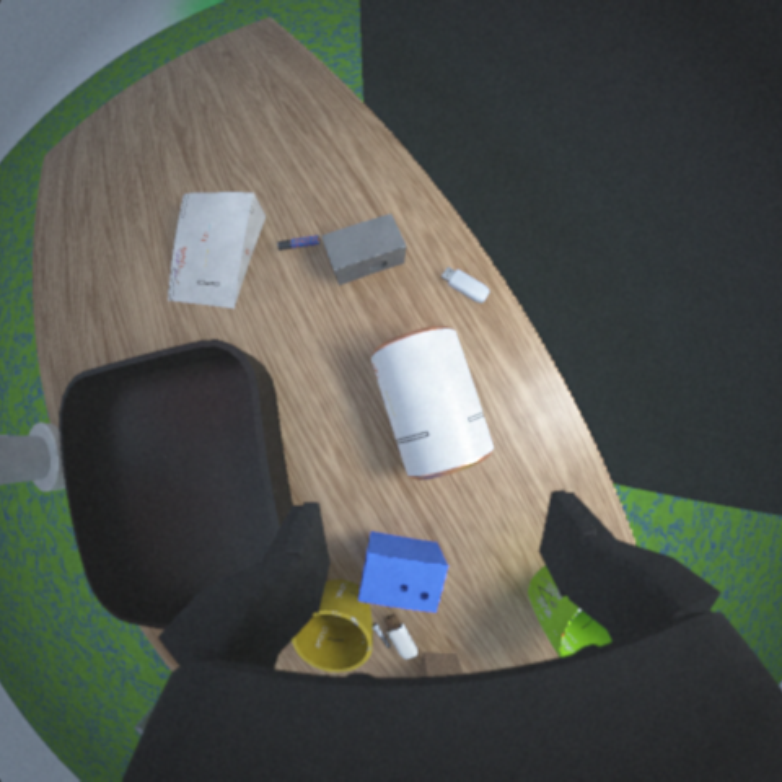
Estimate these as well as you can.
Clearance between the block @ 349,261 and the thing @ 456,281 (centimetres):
4.0
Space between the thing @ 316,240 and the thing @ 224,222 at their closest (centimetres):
2.9
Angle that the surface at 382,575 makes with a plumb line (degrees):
90
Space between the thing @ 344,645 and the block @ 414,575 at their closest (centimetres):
1.0
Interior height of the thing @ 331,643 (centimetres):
6.9
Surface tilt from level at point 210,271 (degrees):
22
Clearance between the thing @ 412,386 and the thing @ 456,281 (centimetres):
5.7
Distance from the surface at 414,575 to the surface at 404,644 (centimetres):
11.4
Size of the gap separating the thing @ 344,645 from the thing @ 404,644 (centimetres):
1.4
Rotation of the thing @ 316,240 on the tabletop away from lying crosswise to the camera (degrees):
6
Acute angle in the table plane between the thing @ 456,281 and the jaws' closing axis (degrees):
33
